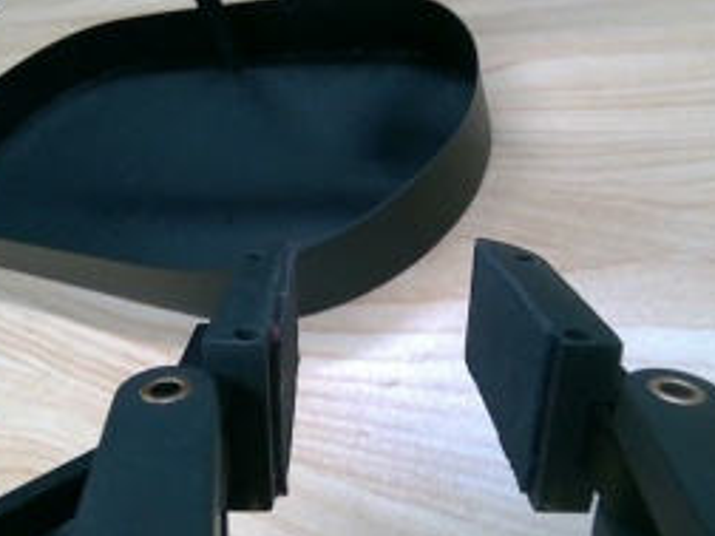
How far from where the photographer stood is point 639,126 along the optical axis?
21.0 cm

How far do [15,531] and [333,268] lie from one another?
13.0 cm

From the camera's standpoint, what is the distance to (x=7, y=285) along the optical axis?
0.268 meters

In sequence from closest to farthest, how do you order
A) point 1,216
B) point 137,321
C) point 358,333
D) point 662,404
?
point 662,404 → point 358,333 → point 137,321 → point 1,216

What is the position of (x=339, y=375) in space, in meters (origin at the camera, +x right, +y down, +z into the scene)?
(-0.006, 0.032, 0.184)

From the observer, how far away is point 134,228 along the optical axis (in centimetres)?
26.0

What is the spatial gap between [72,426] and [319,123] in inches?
6.04

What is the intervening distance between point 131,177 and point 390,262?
0.154 meters

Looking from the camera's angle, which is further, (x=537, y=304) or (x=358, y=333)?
(x=358, y=333)

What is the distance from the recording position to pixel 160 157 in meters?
0.289

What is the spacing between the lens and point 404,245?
19.3 centimetres

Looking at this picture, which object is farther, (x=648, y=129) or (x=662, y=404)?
(x=648, y=129)

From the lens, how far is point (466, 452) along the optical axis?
6.22 inches

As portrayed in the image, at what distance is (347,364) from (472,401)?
0.130ft

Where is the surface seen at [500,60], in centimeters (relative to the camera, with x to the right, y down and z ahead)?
(5.9, -8.5, 25.7)

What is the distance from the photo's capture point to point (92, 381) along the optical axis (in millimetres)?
215

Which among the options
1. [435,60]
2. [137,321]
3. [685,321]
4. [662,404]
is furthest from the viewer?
[435,60]

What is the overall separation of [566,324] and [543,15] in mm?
230

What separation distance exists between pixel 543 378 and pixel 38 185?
305 millimetres

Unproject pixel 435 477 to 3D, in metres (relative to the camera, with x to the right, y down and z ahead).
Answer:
(0.020, 0.053, 0.156)

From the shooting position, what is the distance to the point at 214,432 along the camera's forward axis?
0.206 ft

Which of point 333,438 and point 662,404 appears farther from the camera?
point 333,438

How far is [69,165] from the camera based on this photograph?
1.023 ft
